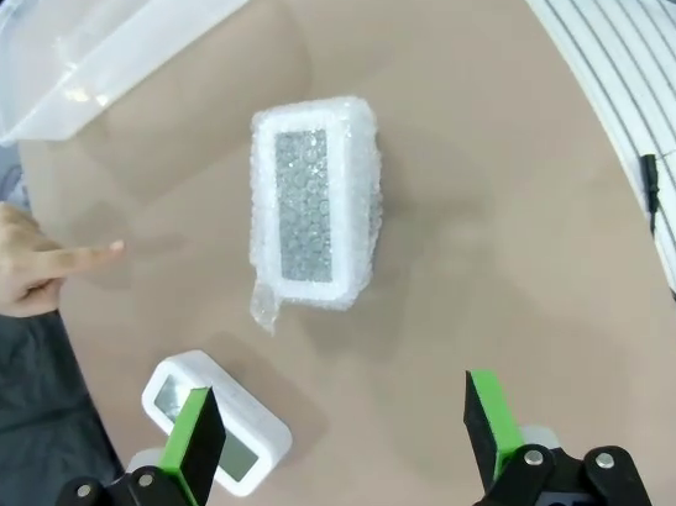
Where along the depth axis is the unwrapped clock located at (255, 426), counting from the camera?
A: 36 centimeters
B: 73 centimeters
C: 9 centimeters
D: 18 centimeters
A: 36 centimeters
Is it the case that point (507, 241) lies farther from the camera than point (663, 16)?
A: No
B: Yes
A: No
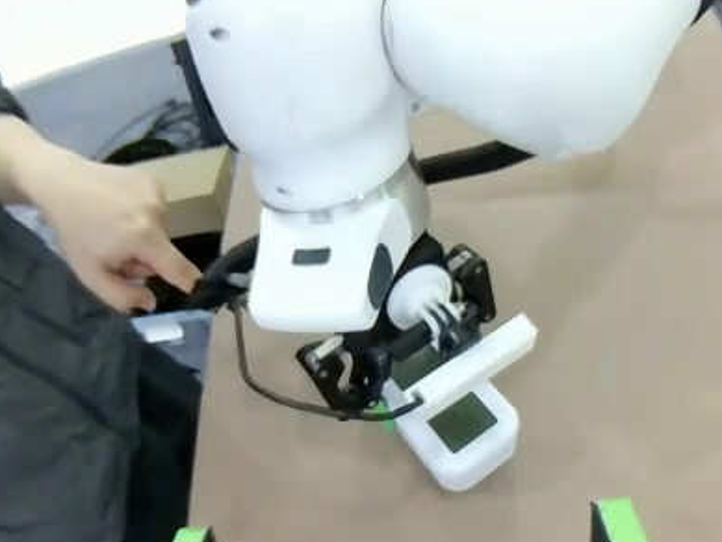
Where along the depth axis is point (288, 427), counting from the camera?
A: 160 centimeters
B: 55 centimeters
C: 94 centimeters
B: 55 centimeters
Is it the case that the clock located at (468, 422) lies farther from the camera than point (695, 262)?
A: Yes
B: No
B: No
